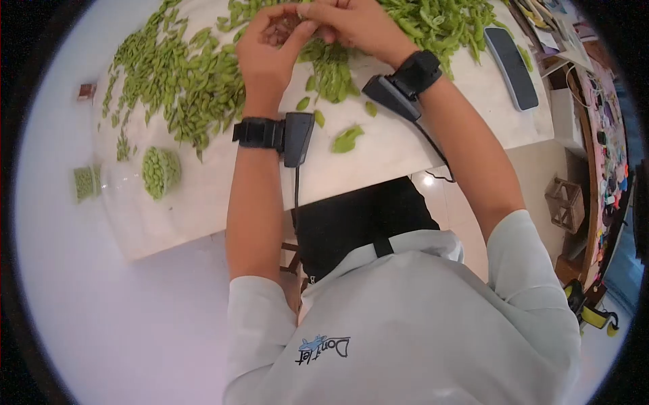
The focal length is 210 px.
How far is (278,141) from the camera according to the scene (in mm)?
233

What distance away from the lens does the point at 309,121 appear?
24.4cm

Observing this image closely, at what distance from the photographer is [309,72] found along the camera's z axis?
236 millimetres

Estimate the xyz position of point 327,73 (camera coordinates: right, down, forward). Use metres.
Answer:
(-0.008, -0.183, 0.230)

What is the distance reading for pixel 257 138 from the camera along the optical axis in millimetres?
222

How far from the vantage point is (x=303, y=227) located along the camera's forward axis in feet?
1.377

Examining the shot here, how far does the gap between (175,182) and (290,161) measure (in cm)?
23.1

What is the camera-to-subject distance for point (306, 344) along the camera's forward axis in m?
0.215

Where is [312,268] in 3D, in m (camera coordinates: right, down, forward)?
(-0.043, 0.117, 0.416)

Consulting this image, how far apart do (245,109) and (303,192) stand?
142 mm

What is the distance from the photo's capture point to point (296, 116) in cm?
24.0

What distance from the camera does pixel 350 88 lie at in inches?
9.29

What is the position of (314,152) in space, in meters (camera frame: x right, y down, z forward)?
(-0.025, -0.081, 0.272)

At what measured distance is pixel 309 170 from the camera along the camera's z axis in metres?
0.282
